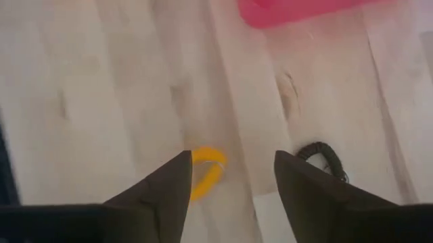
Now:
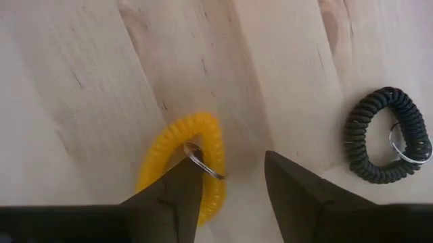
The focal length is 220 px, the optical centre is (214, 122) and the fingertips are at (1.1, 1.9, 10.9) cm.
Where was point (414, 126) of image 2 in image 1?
[337, 167]
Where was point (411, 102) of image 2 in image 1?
[333, 152]
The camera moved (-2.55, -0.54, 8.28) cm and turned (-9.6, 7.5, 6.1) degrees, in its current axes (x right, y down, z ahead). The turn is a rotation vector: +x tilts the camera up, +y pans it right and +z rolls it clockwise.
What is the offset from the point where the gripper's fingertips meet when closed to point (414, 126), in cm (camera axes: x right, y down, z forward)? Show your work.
Same point in image 1: (337, 167)
Lens distortion: small
Corrected for the turn = (337, 167) rotated by (9.6, -7.5, -6.1) degrees = (302, 117)
Disparity in x = 302 - 414 = -112 px
Pixels from centre = 302 - 214 = 88 px
Depth = (focal length · move right - pixels from centre · move ahead) / disparity = (220 · (-2.55) - 88 · 8.28) / (-112) = (-561 - 728.64) / (-112) = -1289.64 / (-112) = 11.5 cm
Right of the camera = (x - centre x) · depth / focal length = (414 - 214) · 11.5 / 220 = 10.5 cm
Down from the camera = (y - centre y) · depth / focal length = (126 - 122) · 11.5 / 220 = 0.2 cm
From the fingertips = (right, down, depth) - fingertips = (10.5, 0.2, 11.5) - (1.1, 1.9, 10.9) = (9.4, -1.7, 0.6) cm
If I closed now, would that point be between the fingertips? no
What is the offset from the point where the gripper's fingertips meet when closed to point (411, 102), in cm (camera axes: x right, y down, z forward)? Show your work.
Same point in image 1: (333, 152)
Lens distortion: small
Corrected for the turn = (333, 152) rotated by (9.6, -7.5, -6.1) degrees = (298, 104)
Disparity in x = 298 - 411 = -113 px
Pixels from centre = 298 - 214 = 84 px
Depth = (focal length · move right - pixels from centre · move ahead) / disparity = (220 · (-2.55) - 84 · 8.28) / (-113) = (-561 - 695.52) / (-113) = -1256.52 / (-113) = 11.1 cm
Right of the camera ≈ 10.1 cm
Down from the camera ≈ -1.1 cm
From the fingertips = (right, down, depth) - fingertips = (10.1, -1.1, 11.1) - (1.1, 1.9, 10.9) = (9.0, -3.0, 0.2) cm
If I closed now, would that point be between the fingertips? no
